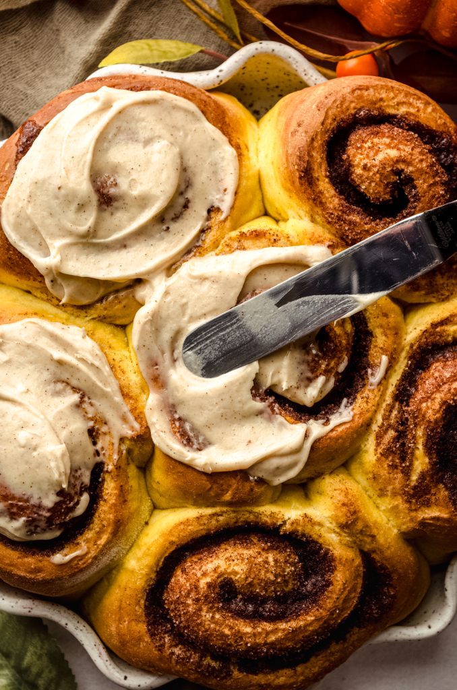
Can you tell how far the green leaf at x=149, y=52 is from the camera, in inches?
roughly 18.7 inches
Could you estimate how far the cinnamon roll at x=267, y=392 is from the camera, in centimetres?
roughly 42.5 centimetres
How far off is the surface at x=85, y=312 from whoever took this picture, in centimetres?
roughly 43.8 centimetres
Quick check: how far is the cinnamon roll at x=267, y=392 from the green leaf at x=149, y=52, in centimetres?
roughly 15.6 centimetres
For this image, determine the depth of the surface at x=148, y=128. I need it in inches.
roughly 16.6 inches
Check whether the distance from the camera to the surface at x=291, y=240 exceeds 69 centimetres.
no
